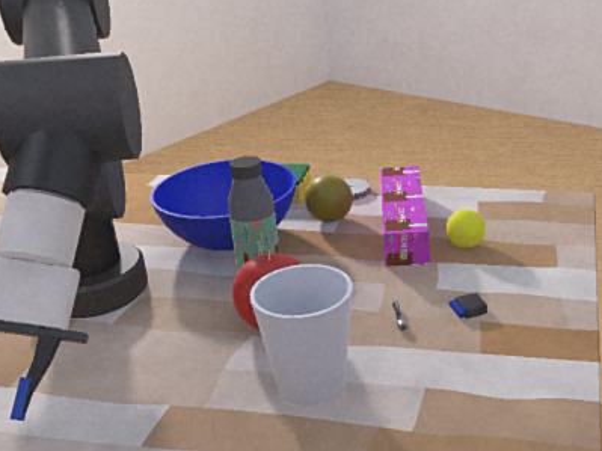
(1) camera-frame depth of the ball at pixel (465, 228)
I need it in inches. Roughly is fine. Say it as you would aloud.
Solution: thirty-four inches
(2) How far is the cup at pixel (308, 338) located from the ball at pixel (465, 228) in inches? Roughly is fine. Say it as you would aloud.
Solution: eleven inches
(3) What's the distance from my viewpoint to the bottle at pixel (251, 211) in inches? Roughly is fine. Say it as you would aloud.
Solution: thirty-two inches
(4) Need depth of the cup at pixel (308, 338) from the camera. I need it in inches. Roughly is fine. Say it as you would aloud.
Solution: twenty-five inches
